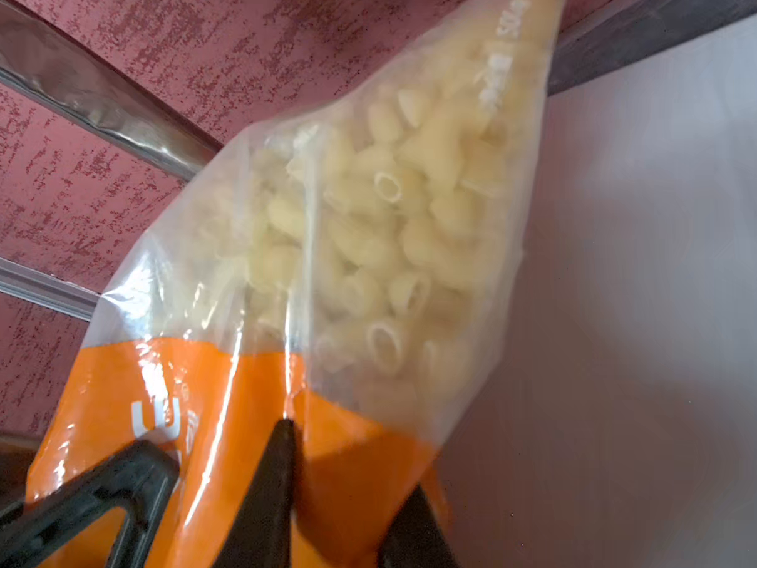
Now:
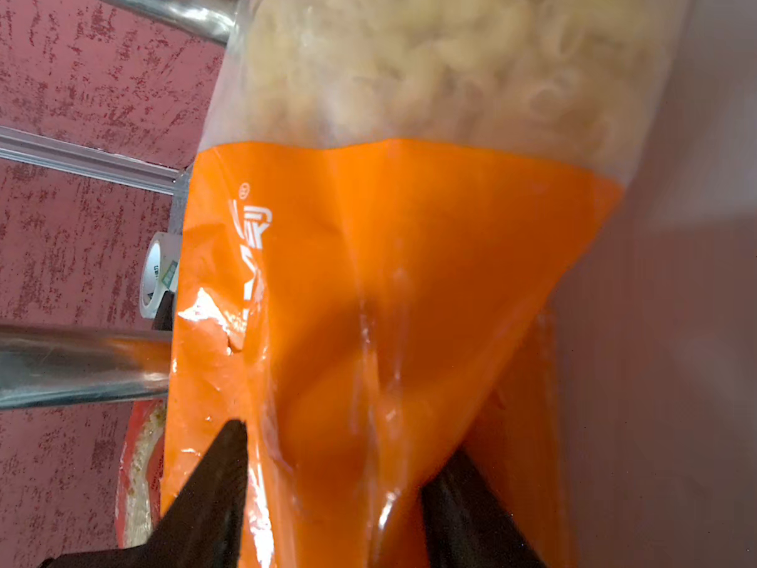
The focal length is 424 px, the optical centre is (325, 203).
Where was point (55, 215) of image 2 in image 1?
out of view
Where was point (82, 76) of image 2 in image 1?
[64, 205]
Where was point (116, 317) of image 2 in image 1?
hidden
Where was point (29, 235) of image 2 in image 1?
out of view
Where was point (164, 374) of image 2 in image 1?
hidden
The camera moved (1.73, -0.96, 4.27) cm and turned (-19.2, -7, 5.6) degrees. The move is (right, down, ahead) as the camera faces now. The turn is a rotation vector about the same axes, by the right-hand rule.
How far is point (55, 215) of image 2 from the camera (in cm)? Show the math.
Same point in image 1: out of view, so can't triangulate
Depth ≈ 67.4 cm
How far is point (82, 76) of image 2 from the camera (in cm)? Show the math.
Same point in image 1: (64, 205)
Lens distortion: small, but non-square pixels can throw off triangulation
Depth ≈ 49.0 cm
